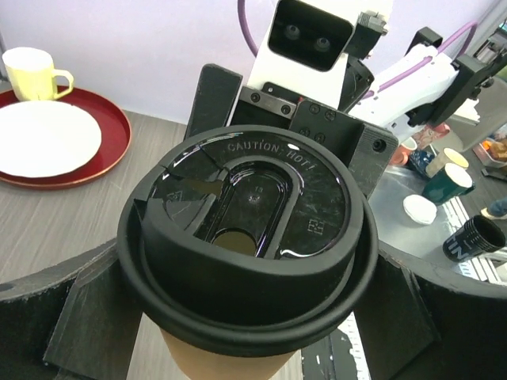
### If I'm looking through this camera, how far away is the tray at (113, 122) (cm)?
Approximately 73.1 cm.

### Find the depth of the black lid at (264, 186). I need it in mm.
I'd estimate 105 mm.

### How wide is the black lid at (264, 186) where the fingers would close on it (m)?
Looks like 0.078 m.

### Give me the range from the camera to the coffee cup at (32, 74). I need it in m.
0.610 m or so.

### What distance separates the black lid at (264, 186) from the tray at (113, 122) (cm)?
Just about 72.8 cm.

